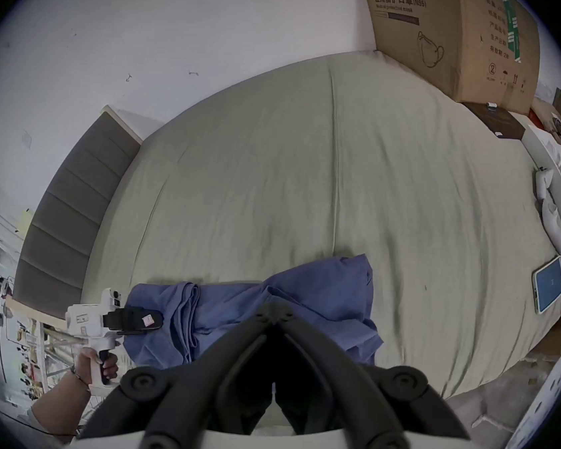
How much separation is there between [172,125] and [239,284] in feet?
3.250

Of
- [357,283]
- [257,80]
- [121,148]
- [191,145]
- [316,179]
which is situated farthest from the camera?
[121,148]

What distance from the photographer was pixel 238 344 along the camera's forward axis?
0.068 meters

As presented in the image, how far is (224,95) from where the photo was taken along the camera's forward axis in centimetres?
73.0

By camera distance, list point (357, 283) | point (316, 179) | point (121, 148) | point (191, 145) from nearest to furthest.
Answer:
point (357, 283) < point (316, 179) < point (191, 145) < point (121, 148)

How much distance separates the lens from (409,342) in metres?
0.167

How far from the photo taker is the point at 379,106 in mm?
365

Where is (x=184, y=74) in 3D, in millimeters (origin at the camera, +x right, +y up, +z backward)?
(-485, 780, -693)

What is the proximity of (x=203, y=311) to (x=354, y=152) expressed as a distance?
1.241 feet

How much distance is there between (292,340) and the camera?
72mm

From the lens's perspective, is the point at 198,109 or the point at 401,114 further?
the point at 198,109

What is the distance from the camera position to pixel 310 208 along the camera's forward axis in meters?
0.298

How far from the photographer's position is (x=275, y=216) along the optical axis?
31.2 centimetres

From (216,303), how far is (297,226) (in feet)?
0.563

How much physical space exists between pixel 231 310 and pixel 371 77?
2.376ft

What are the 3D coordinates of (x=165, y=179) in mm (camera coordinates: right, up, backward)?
(-363, 144, -519)

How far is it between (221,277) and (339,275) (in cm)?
18.6

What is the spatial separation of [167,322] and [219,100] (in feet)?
2.873

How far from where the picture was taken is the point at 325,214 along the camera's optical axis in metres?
0.285

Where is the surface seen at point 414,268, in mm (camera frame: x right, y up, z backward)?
(177, -57, -206)

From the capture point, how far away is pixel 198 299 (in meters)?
0.274

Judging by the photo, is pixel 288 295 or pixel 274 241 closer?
pixel 288 295

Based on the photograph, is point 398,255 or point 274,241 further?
point 274,241
